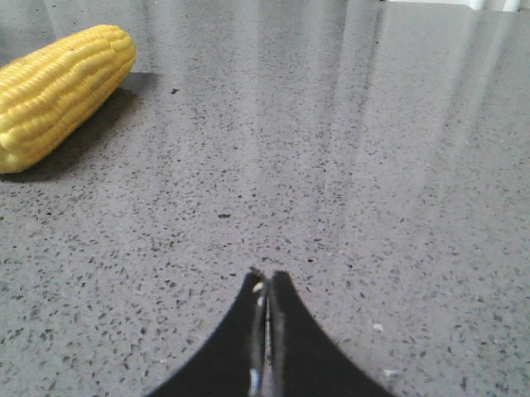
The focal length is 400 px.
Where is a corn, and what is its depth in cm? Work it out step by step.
Location: (59, 92)
Endpoints: (38, 50), (77, 128)
Apparent span = √((77 - 38)² + (128 - 50)²) = 87 px
Real span ≈ 5.1 cm
Depth = focal length · real span / apparent span = 400 · 5.1 / 87 = 23.4 cm
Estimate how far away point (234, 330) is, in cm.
7.7
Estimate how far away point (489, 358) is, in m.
0.147
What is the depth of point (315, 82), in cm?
34.5
